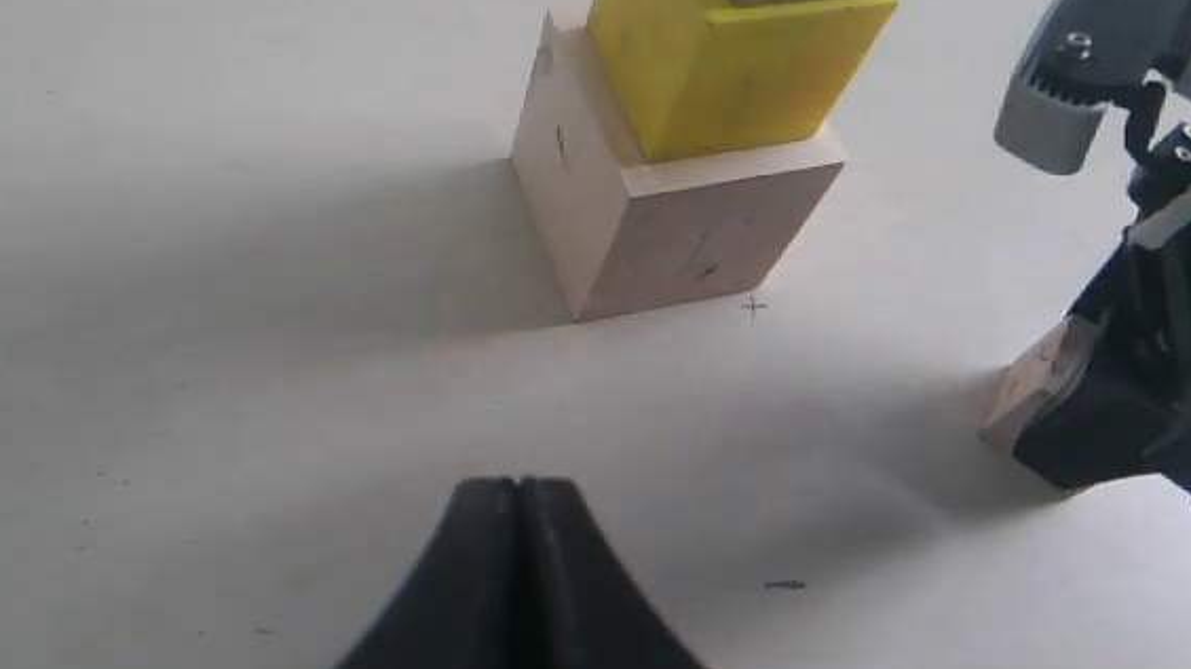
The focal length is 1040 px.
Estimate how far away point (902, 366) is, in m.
0.40
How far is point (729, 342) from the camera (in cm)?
38.6
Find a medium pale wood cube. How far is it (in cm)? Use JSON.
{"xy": [638, 233], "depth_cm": 33.5}
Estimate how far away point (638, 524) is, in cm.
34.0
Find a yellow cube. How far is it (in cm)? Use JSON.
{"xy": [714, 74], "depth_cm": 29.4}
